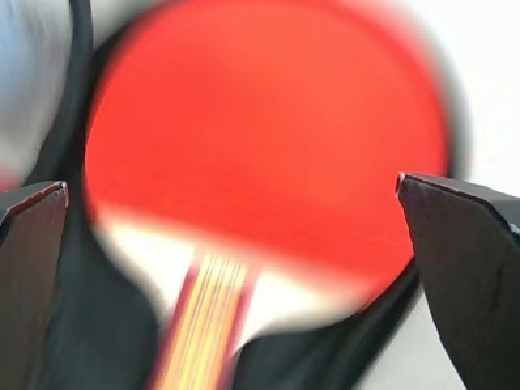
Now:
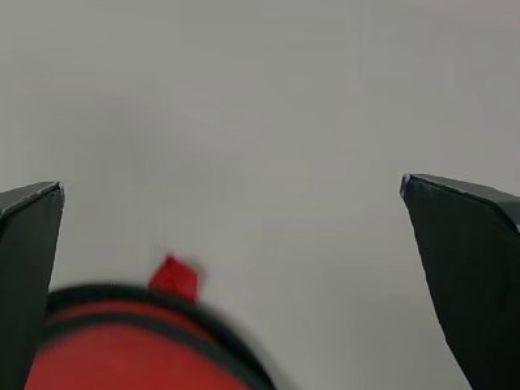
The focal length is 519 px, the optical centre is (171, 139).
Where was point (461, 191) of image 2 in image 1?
on the gripper
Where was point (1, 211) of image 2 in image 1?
on the gripper
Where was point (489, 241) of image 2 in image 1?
on the gripper
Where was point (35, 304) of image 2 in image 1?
on the gripper
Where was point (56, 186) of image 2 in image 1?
on the gripper
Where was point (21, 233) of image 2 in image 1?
on the gripper
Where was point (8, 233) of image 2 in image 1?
on the gripper
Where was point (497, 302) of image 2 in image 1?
on the gripper
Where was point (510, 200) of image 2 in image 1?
on the gripper
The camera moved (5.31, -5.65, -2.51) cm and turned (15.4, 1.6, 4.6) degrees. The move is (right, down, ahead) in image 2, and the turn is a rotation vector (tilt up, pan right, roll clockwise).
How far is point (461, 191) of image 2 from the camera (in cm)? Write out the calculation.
Same point in image 1: it moves with the camera, so can't triangulate
Depth by eye ≈ 8.4 cm
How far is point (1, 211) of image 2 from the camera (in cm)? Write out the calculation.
Same point in image 1: it moves with the camera, so can't triangulate
Depth by eye ≈ 7.8 cm
